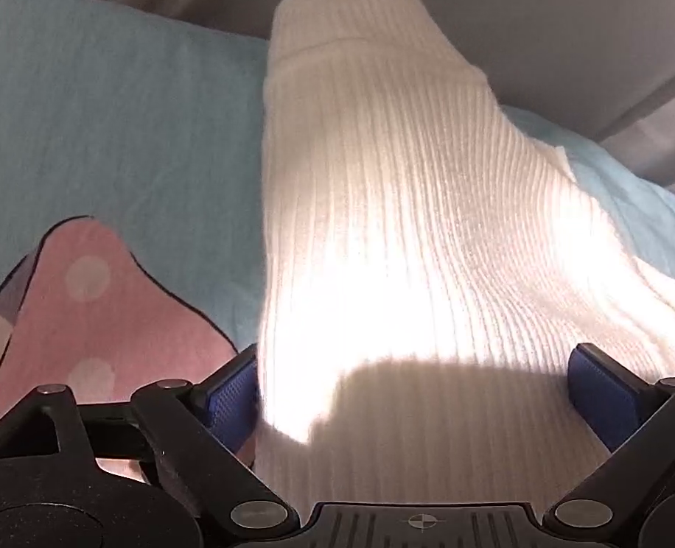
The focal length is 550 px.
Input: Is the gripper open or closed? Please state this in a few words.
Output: The gripper is open.
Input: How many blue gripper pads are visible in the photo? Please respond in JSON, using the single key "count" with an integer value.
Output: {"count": 2}
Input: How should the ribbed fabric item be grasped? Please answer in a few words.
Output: Gently pinch a fold of fabric.
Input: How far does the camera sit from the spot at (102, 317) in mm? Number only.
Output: 139
